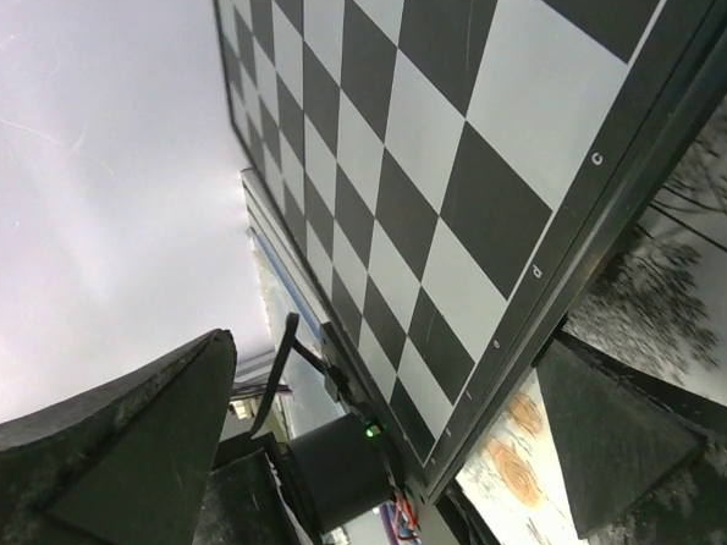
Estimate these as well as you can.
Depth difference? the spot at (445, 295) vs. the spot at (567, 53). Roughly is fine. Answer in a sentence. Depth difference is 8 centimeters.
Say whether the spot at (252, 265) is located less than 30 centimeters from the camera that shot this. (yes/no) No.
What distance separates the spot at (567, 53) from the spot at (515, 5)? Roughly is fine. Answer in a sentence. The distance is about 2 centimeters.
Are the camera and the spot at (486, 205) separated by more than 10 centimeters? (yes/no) Yes.
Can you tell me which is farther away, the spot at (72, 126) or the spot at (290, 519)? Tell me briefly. The spot at (72, 126).
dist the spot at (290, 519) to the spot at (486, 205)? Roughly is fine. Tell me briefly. Straight line: 24 centimeters.
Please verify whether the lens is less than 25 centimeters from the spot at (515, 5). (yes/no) Yes.
